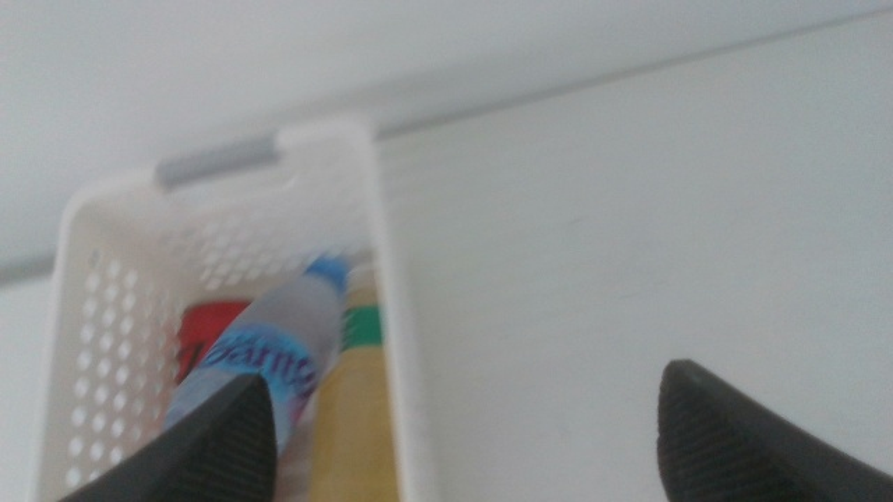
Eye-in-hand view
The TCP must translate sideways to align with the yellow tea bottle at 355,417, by 5.5 cm to the left.
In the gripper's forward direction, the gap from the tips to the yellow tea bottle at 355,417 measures 20.0 cm.
